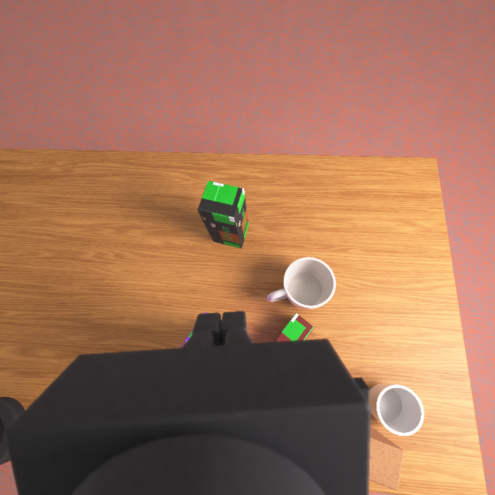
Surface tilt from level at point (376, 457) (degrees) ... 0 deg
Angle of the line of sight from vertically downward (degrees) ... 19 deg
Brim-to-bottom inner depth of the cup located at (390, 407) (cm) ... 4.7 cm
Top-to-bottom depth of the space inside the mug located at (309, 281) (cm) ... 5.6 cm
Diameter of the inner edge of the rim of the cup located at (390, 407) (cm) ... 5.0 cm
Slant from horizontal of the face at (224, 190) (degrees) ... 0 deg
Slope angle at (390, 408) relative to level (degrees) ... 0 deg
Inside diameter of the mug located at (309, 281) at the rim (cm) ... 6.6 cm
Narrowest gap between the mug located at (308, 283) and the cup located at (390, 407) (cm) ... 12.5 cm
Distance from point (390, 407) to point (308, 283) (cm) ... 20.1 cm
